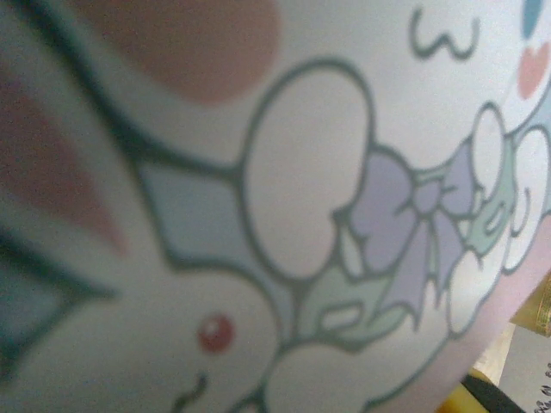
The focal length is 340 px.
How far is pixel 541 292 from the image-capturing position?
13.94 inches

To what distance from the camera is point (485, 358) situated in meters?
0.372

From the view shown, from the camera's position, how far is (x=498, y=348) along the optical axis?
40.8 cm
